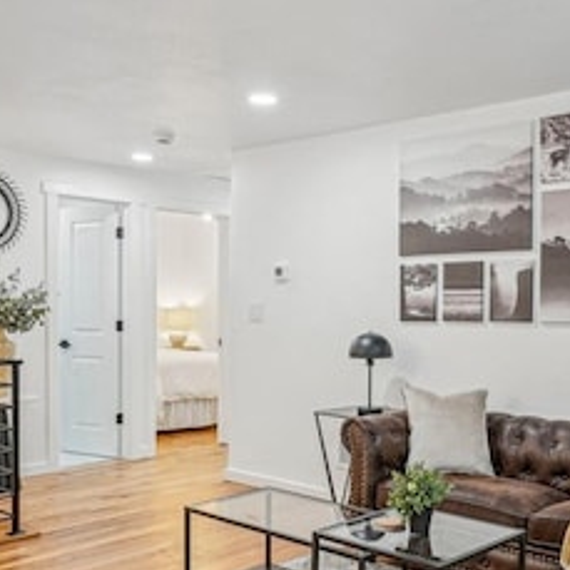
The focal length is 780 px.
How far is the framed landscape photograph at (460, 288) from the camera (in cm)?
461.3
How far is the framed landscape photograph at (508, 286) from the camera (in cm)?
441.4
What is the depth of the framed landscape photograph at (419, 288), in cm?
480.9
